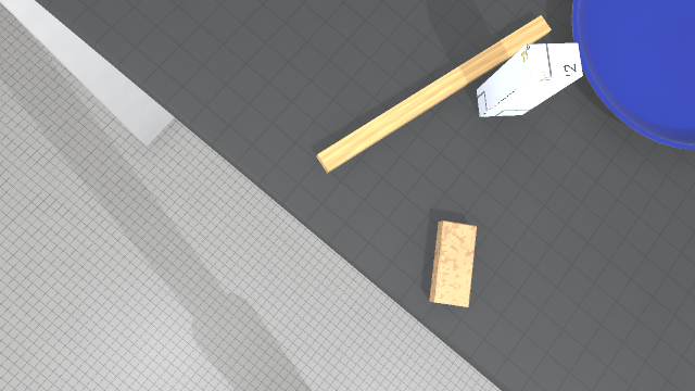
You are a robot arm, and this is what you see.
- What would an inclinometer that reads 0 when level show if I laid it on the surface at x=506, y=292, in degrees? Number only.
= 0
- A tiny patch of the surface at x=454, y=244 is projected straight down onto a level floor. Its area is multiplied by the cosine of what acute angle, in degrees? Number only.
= 0
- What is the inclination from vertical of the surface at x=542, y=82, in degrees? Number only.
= 1
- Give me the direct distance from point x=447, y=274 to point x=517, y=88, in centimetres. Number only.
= 14
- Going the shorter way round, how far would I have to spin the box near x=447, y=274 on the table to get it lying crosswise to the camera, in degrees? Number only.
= 82
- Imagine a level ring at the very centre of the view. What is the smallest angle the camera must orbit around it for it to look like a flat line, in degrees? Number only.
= 78
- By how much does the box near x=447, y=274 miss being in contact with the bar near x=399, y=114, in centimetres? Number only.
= 8
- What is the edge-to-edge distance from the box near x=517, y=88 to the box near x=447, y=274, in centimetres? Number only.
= 9
